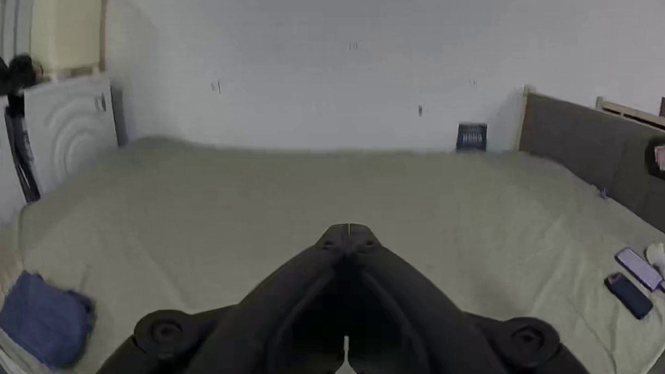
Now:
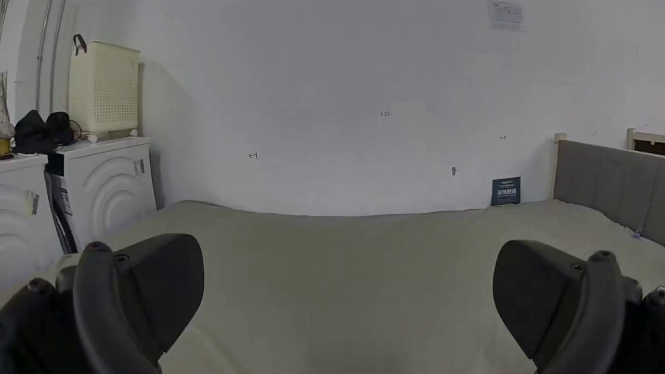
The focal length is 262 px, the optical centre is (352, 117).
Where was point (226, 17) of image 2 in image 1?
out of view
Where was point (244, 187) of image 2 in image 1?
[207, 121]
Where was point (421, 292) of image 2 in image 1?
[384, 224]
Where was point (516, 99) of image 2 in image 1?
[489, 47]
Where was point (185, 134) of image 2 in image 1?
[148, 67]
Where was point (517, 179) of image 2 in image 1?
[484, 126]
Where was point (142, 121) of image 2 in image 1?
[104, 55]
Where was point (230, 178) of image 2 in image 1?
[192, 111]
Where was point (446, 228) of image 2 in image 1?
[410, 166]
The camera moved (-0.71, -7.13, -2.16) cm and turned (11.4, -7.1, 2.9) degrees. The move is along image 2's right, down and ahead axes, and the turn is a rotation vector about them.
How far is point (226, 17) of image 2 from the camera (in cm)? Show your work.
Same point in image 1: out of view, so can't triangulate
Depth by eye ≈ 122.4 cm
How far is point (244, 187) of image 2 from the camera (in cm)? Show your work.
Same point in image 1: (207, 121)
Lens distortion: too large to triangulate
Depth by eye ≈ 122.9 cm
